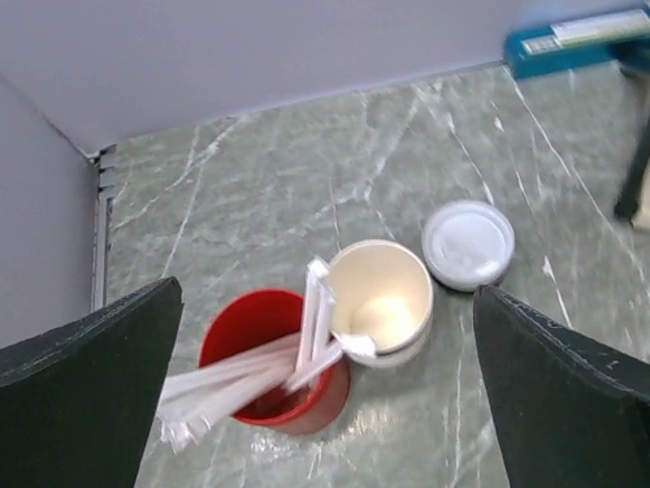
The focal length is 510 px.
Q: camera to the red cup distance pls
Give it in m.
A: 0.448
Q: quick check: the red cup left or right of the tool tip
A: left
